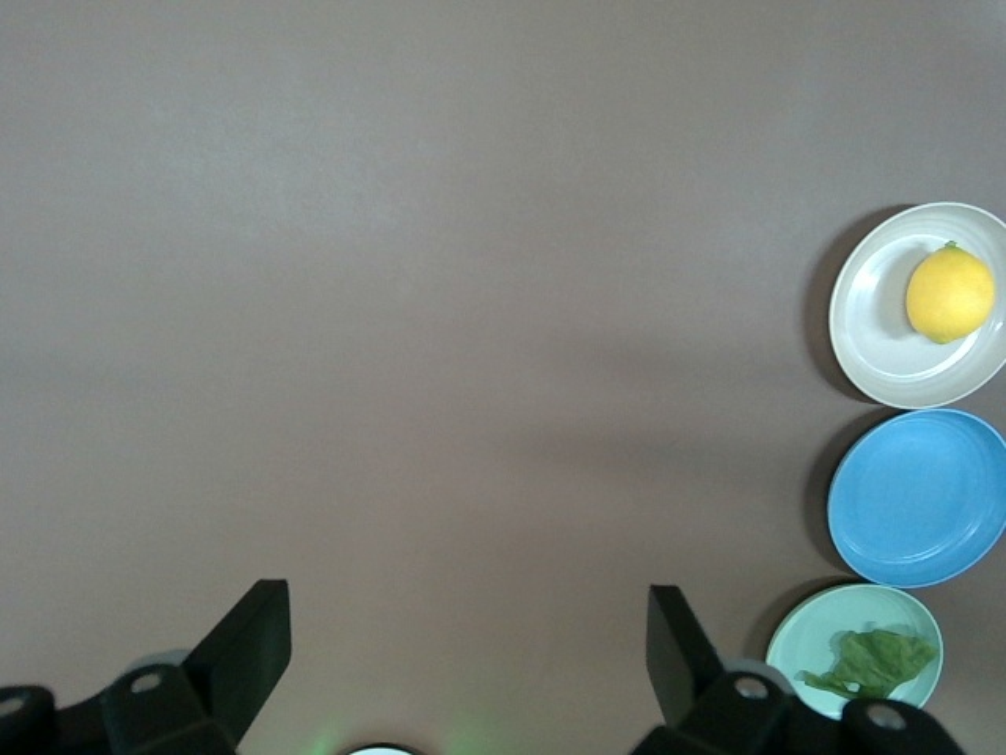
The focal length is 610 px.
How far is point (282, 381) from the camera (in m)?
0.59
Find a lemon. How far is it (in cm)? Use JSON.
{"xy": [951, 290], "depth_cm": 53.6}
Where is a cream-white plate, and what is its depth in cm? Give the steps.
Location: (888, 360)
Opposite edges: (917, 206), (917, 408)
Apparent span = 408 - 206 = 202 px
True span ≈ 19.6 cm
Distance = focal length × true span / apparent span = 610 × 19.6 / 202 = 59.2 cm
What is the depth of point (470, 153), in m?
0.55
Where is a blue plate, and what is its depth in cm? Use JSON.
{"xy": [917, 502], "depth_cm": 64.0}
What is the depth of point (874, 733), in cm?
9.3
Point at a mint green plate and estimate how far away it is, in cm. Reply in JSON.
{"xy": [805, 644], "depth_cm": 66.9}
